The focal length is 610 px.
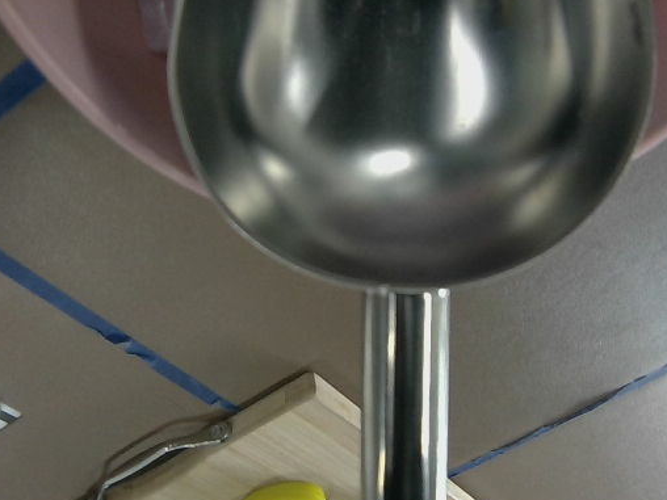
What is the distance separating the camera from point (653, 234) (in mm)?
332

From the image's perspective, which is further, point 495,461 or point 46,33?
point 495,461

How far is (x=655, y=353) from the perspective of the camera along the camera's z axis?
0.409 metres

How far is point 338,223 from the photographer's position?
10.7cm

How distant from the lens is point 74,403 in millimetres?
345

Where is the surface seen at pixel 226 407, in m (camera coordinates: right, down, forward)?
(-0.064, 0.094, 0.369)

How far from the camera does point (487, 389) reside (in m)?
0.403

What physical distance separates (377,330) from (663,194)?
10.71 inches

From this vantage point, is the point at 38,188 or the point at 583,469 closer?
the point at 38,188

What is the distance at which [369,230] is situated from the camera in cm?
10.5

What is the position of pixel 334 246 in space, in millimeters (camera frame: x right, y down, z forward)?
(0, -1, 106)

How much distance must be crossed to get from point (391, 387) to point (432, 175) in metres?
0.037

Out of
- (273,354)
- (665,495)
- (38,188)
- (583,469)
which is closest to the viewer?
(38,188)

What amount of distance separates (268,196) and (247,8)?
0.034 m

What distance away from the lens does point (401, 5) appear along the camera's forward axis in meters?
0.108

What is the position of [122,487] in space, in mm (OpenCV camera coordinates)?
(-134, 151, 395)

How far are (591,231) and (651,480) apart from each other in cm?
33.4

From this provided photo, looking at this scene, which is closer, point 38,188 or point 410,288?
point 410,288

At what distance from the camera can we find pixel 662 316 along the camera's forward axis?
0.383 metres

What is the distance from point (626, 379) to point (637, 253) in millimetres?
125

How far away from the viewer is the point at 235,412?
375mm

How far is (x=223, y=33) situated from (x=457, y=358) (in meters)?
0.304

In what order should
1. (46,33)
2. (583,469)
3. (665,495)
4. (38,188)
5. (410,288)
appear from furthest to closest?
(665,495) > (583,469) > (38,188) > (46,33) > (410,288)
